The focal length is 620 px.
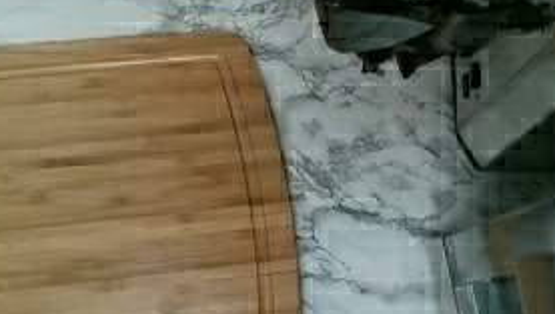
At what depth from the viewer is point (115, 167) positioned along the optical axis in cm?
39.2

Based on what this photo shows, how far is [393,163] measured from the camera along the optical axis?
42.3 centimetres

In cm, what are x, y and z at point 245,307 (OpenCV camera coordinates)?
(-1.9, 9.1, 37.2)

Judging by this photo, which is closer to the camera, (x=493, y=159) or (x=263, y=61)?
(x=493, y=159)

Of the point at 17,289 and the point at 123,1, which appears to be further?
the point at 123,1

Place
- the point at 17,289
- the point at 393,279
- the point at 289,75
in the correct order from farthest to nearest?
the point at 289,75 > the point at 393,279 > the point at 17,289

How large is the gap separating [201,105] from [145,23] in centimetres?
8.2

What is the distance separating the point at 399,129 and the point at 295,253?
118 millimetres

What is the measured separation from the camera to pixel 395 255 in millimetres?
404

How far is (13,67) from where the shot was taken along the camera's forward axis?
1.336 ft

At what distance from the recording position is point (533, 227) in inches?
7.61

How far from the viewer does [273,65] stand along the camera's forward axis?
43.7cm

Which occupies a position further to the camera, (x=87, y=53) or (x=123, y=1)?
(x=123, y=1)

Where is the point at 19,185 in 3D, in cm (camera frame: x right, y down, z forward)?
(-16.0, 1.8, 38.6)

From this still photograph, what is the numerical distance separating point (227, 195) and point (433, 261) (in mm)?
142

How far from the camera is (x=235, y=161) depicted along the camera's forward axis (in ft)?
1.303

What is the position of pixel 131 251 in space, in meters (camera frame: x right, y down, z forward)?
(-0.090, 0.058, 0.378)

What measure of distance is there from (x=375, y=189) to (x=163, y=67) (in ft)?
0.538

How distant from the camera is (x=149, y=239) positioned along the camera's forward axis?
38.0 centimetres

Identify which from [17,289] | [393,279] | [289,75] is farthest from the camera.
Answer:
[289,75]

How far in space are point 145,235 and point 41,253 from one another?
0.063 metres

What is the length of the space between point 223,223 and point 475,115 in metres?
0.168

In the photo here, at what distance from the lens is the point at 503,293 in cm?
35.7
